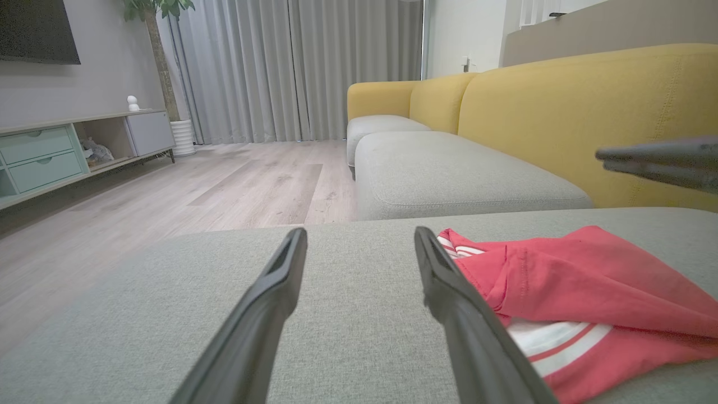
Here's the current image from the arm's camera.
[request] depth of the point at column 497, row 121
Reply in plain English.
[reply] 1.15 metres from the camera.
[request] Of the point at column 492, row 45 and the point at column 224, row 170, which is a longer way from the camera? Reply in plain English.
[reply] The point at column 224, row 170 is deeper.
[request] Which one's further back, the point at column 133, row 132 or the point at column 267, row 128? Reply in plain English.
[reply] The point at column 267, row 128.
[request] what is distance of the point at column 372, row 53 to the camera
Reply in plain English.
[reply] It's 3.20 metres away.
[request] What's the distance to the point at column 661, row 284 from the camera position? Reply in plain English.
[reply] 0.22 metres, roughly.
